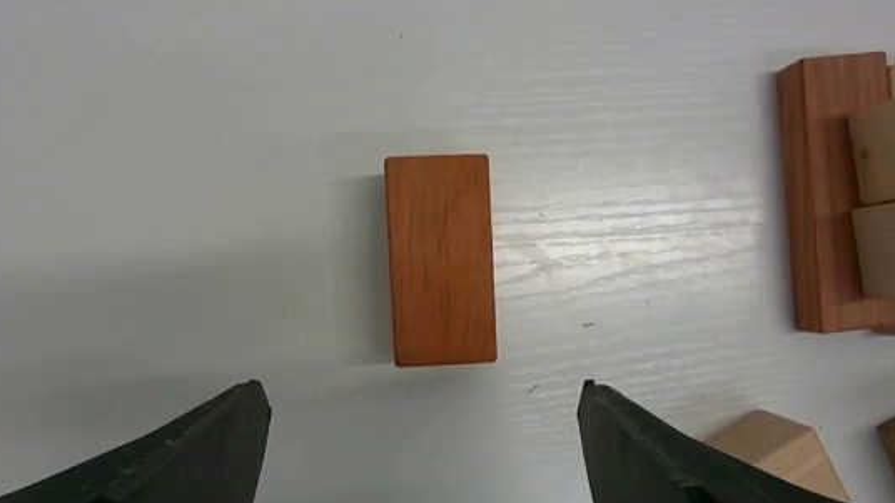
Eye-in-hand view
Would a small move of the gripper to the camera's left take it farther from the small tan cube @ <770, 443>?
Answer:
Yes.
Turn this picture upside down. Is the reddish-brown block @ <439, 193> then on the left or right of the small tan cube @ <770, 443>?
Answer:
Right.
Were the photo printed and hung upside down on a wall, which of the small tan cube @ <770, 443> or the reddish-brown block @ <439, 193> would be seen nearer the ceiling?
Answer:
The small tan cube.
Counting pixel rows from the top of the image, which of the reddish-brown block @ <439, 193> or the small tan cube @ <770, 443> has the higher row index?
Answer:
The small tan cube.
